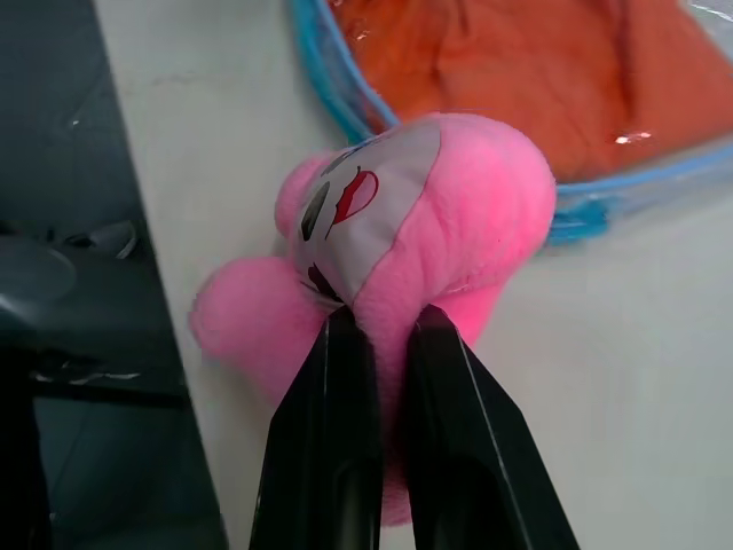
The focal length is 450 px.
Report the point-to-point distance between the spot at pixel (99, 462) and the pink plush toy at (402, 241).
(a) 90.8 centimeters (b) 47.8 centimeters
a
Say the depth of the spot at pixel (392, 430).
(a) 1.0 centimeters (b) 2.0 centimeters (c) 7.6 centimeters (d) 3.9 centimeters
c
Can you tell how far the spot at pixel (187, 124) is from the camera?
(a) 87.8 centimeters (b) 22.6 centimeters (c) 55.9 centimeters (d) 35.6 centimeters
b
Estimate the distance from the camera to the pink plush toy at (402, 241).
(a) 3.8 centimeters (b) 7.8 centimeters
b
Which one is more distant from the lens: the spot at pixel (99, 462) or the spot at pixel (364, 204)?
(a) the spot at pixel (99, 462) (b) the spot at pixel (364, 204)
a
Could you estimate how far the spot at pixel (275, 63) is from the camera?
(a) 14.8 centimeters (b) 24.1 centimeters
b
